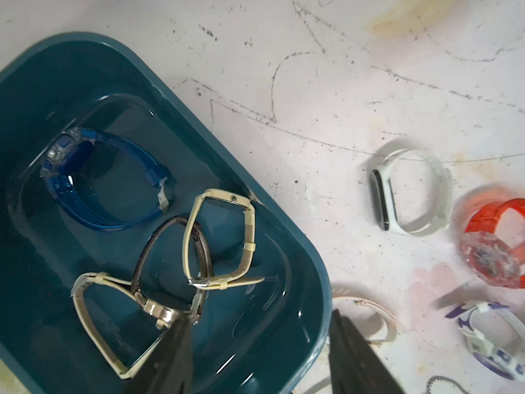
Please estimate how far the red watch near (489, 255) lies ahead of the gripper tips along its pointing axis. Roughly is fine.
That'd be 11 cm.
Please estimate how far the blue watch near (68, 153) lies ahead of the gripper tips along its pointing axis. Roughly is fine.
That'd be 13 cm.
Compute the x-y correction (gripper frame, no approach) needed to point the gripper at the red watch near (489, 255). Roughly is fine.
It's 17 cm right and 6 cm down in the gripper's frame.
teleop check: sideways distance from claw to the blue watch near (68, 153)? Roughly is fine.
From here, 13 cm left.
